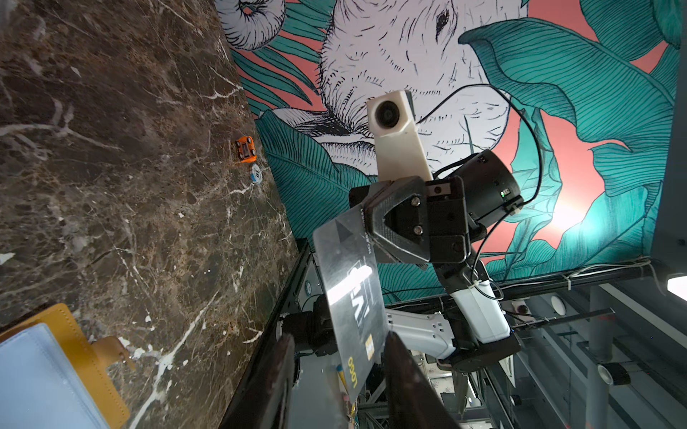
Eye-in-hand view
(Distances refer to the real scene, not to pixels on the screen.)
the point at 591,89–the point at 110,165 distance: 0.891 metres
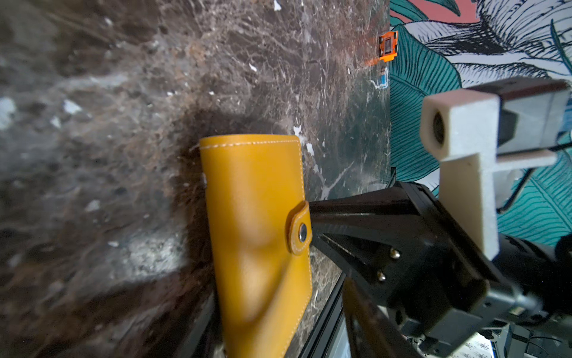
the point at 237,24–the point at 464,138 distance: 0.130 metres
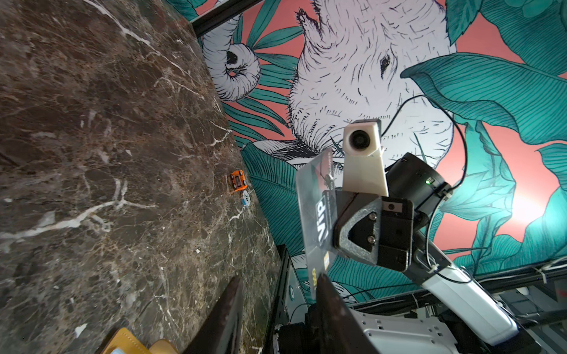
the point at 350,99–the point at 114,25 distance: 0.551 metres
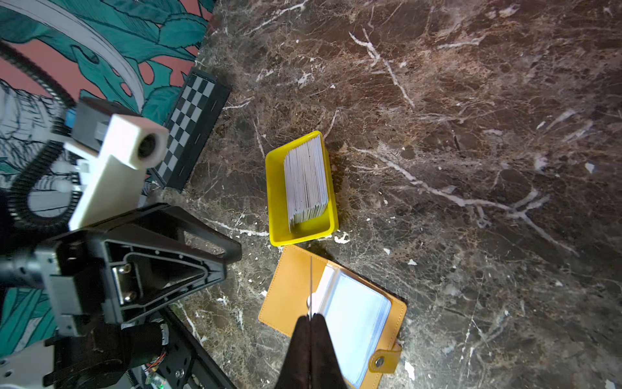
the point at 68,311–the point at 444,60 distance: 0.411 metres
